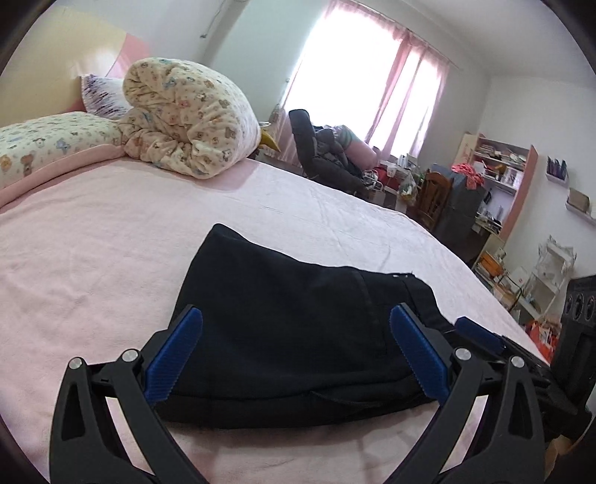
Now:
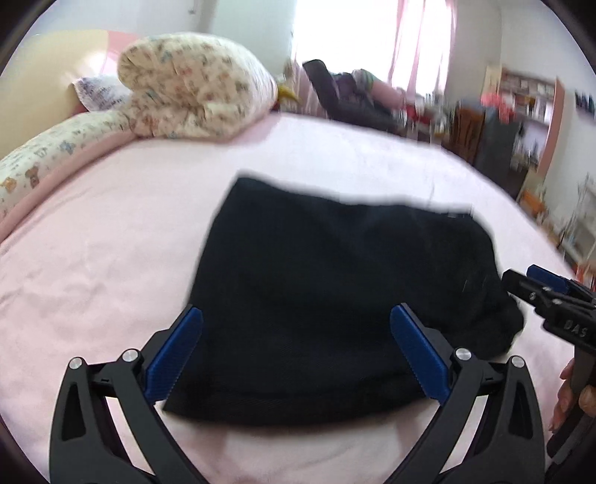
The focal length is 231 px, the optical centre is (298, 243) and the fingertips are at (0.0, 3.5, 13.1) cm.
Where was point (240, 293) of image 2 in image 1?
[214, 329]
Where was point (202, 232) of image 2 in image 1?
[179, 268]
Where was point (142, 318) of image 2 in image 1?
[125, 336]
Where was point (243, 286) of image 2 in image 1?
[216, 324]
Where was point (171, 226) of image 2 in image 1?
[152, 257]
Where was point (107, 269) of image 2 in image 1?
[91, 283]
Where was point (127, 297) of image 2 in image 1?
[110, 313]
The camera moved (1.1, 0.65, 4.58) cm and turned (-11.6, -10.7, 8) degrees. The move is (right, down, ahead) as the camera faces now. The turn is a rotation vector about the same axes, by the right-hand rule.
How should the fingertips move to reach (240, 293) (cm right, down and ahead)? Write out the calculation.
Same point in image 1: (214, 329)
Lens distortion: too large to triangulate
Depth by eye ≈ 15.6 cm
Right of the camera = (x − centre x) × depth / focal length = (240 − 298) × 15.6 / 231 = -3.9 cm
Down from the camera = (y − centre y) × depth / focal length = (293 − 243) × 15.6 / 231 = 3.4 cm
Offset = (right, down, depth) − fingertips = (-3.9, 3.4, 15.6) − (0.0, 3.5, 13.1) = (-3.9, -0.1, 2.5) cm
Is that point where the fingertips would close? no
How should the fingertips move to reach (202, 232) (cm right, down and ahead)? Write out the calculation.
Same point in image 1: (179, 268)
Lens distortion: too large to triangulate
Depth by eye ≈ 25.1 cm
Right of the camera ≈ -11.1 cm
Down from the camera ≈ -1.2 cm
Offset = (right, down, depth) − fingertips = (-11.1, -1.2, 25.1) − (0.0, 3.5, 13.1) = (-11.1, -4.7, 12.0) cm
Is that point where the fingertips would close? no
